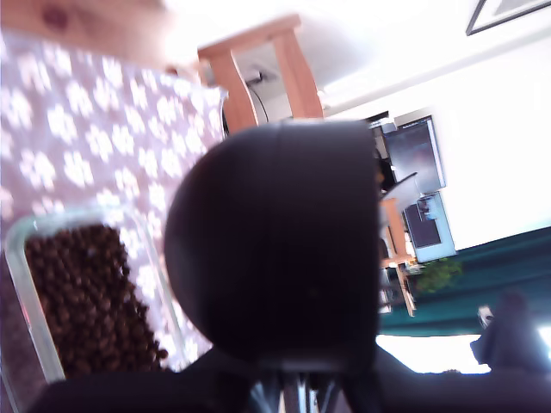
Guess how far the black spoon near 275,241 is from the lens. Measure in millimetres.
Approx. 58 mm
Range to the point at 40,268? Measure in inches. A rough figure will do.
Approx. 10 in
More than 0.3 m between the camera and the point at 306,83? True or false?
True
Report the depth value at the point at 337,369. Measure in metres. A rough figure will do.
Approx. 0.06 m
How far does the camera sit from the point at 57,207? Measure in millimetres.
Approx. 314 mm
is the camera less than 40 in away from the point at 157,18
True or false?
True
